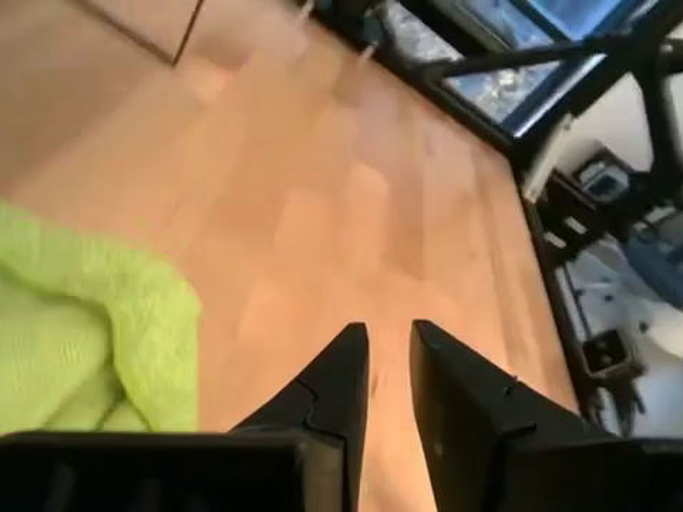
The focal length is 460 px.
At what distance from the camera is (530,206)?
0.694 metres

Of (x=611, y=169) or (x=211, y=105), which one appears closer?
(x=211, y=105)

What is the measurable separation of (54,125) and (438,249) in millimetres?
337

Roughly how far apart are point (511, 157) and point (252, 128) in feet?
1.767

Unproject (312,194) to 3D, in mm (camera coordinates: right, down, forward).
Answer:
(-25, -53, 394)

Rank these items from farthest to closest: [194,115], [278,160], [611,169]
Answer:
[611,169] > [278,160] > [194,115]

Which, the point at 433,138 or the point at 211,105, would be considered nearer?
the point at 211,105

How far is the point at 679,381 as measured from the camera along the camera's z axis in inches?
109.11

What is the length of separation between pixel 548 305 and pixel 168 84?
1.496 ft

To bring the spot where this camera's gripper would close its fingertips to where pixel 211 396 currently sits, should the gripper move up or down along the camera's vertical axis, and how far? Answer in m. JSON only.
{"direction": "down", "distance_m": 0.051}

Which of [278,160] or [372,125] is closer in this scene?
[278,160]

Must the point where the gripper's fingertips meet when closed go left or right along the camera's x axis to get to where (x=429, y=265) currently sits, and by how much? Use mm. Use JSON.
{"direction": "right", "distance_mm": 73}

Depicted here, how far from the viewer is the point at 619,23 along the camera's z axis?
26.13 inches

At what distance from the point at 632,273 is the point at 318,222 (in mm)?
3006

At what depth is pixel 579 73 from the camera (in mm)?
699

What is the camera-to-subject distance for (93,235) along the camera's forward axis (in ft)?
0.817

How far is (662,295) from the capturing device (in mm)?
2697

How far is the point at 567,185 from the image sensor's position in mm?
810

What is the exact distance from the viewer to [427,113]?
2.294 feet

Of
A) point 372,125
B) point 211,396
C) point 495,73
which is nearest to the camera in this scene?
point 211,396

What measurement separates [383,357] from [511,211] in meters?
0.413

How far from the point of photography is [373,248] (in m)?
0.397

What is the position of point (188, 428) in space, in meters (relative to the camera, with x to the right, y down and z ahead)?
(-0.069, 0.078, 0.206)

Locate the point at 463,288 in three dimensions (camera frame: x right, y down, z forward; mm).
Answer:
(116, 31, 442)

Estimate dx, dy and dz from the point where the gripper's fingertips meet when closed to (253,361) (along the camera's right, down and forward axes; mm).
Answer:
(-58, 40, 150)

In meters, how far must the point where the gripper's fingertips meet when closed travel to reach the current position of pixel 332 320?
0.207

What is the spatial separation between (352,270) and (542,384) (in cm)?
21.2
